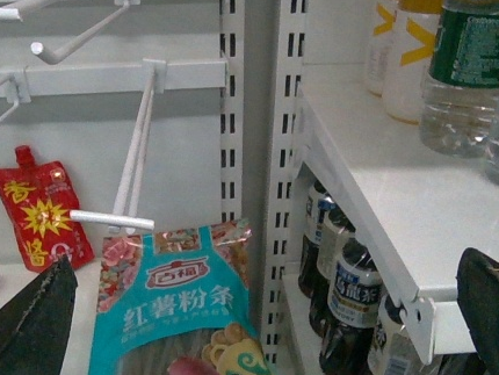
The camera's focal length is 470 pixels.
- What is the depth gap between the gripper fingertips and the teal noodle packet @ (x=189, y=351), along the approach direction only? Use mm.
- 224 mm.
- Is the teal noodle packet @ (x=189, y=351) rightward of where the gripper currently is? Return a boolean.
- False
